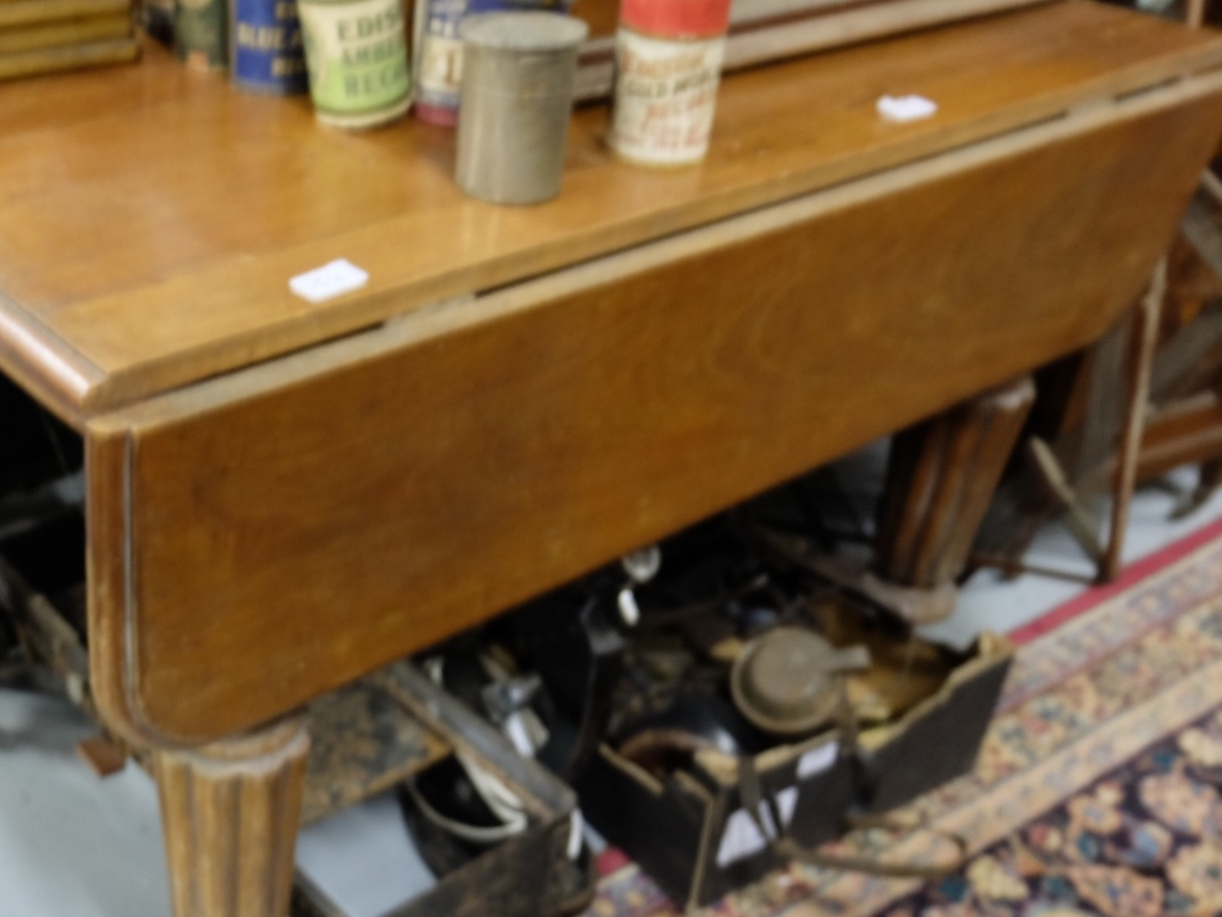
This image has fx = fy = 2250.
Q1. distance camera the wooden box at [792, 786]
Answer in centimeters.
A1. about 197 cm

